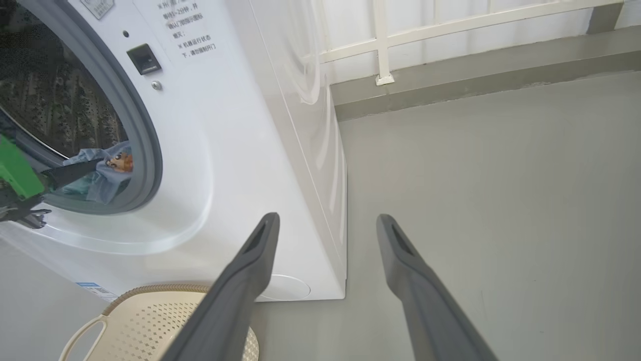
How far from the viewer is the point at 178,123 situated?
0.791ft

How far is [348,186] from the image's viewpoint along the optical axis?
0.662 metres

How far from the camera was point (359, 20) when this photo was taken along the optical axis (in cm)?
78.1

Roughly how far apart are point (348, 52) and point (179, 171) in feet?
2.390

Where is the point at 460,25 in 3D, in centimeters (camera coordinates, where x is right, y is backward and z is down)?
(44.7, -76.2, -48.6)

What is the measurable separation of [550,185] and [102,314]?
2.905ft

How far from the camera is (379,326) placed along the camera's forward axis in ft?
1.296

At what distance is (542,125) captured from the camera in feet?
2.020

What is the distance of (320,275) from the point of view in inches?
15.02

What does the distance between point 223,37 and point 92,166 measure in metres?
0.327

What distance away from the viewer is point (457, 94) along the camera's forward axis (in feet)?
2.631

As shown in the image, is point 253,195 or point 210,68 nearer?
point 210,68

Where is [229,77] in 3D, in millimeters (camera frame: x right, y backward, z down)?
(-70, -189, -78)

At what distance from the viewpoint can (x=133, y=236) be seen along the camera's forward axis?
387 mm

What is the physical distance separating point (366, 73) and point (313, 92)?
0.613 m

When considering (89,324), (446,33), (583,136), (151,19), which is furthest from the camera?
(446,33)

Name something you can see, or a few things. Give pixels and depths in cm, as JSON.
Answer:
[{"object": "washer", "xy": [240, 150], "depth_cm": 23.5}, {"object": "white railing", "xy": [380, 39], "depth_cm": 79.4}]

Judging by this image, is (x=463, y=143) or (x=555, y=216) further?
(x=463, y=143)
